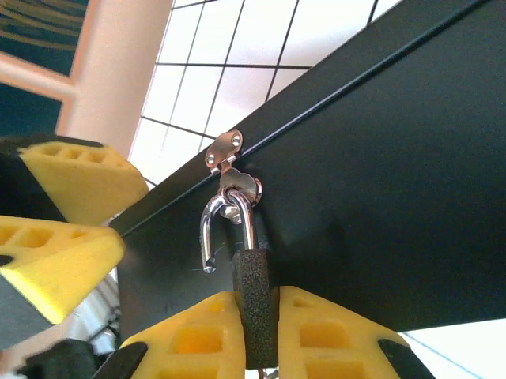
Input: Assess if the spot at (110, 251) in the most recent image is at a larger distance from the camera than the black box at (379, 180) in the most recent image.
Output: Yep.
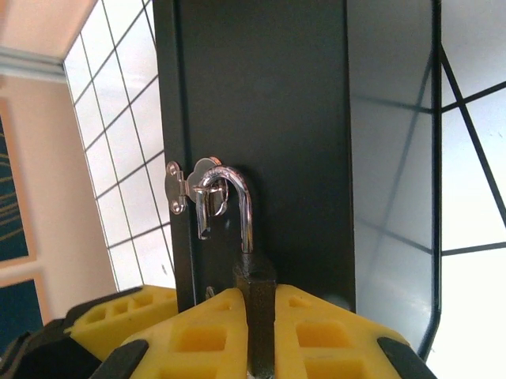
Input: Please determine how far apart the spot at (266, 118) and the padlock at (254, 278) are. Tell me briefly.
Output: ~4.9 centimeters
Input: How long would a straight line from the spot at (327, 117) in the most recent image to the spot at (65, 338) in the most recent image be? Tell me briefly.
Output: Estimated: 15.3 centimeters.
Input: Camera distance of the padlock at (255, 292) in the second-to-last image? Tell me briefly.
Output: About 7.8 centimeters.
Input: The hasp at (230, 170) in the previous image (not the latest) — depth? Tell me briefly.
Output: Its depth is about 12.0 centimeters.
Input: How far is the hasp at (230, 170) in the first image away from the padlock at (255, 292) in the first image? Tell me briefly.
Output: Looks like 5.5 centimeters.
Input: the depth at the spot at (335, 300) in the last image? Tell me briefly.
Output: About 9.2 centimeters from the camera.
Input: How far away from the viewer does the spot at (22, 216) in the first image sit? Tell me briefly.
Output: Approximately 17.5 centimeters.
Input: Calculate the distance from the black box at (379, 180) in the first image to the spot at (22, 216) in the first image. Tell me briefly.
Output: Close to 18.8 centimeters.
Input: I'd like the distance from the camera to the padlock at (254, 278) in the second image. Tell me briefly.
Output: Around 8.3 centimeters.
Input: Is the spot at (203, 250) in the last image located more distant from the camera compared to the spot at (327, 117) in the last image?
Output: Yep.
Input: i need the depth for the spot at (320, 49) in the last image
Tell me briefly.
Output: That's 8.6 centimeters.
